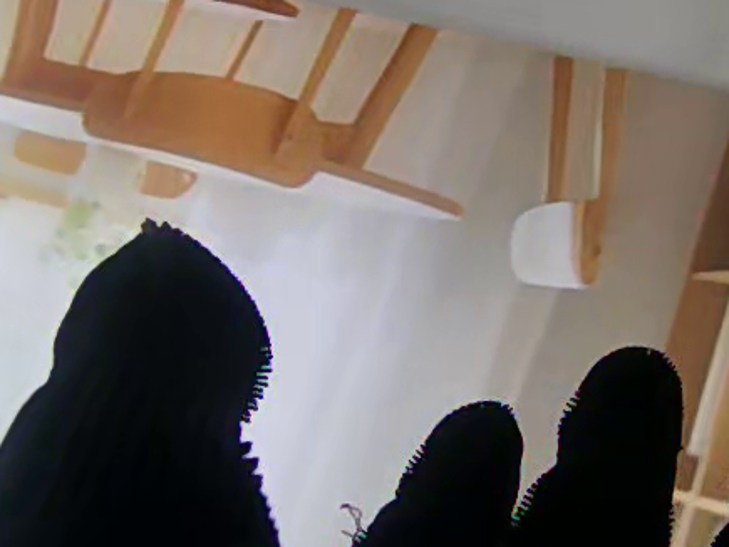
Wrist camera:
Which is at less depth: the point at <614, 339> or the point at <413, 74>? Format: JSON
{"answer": "point at <614, 339>"}
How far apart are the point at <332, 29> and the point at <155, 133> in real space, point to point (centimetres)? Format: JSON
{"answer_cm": 13}
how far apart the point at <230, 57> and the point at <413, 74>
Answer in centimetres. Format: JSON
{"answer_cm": 13}
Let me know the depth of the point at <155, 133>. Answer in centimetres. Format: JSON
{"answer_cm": 62}
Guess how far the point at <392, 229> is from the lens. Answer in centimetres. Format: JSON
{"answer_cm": 53}
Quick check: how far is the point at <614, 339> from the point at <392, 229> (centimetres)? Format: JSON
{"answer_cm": 14}
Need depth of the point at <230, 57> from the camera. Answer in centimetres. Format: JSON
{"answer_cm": 60}
